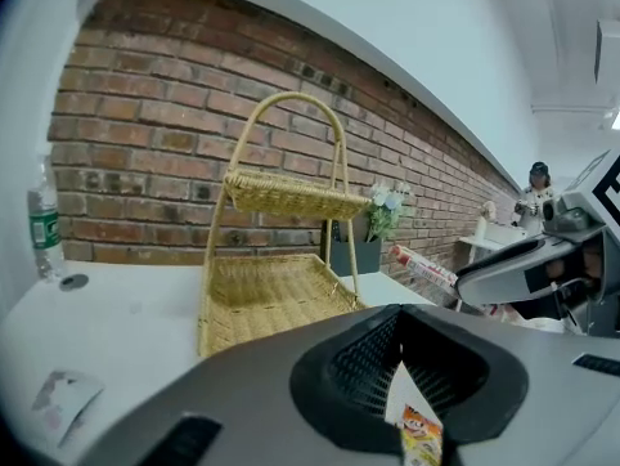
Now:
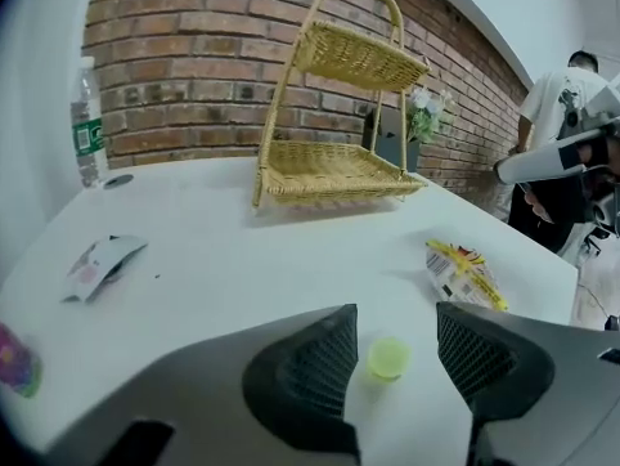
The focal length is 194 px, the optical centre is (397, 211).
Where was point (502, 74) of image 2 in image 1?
[460, 149]
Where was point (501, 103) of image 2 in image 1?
[462, 176]
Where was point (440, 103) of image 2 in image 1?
[399, 197]
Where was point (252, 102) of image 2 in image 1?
[209, 202]
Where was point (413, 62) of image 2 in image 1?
[350, 201]
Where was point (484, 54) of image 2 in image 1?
[441, 134]
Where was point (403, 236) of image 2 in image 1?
hidden
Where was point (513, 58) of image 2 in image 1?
[469, 134]
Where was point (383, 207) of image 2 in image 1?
hidden
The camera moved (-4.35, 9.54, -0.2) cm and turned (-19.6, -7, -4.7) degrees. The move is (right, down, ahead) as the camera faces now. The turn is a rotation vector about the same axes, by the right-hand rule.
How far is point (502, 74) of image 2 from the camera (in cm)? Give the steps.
Same point in image 1: (460, 149)
Lens distortion: too large to triangulate
Depth ≈ 99.8 cm
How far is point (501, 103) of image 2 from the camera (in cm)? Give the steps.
Same point in image 1: (462, 176)
Lens distortion: too large to triangulate
Depth ≈ 113.9 cm
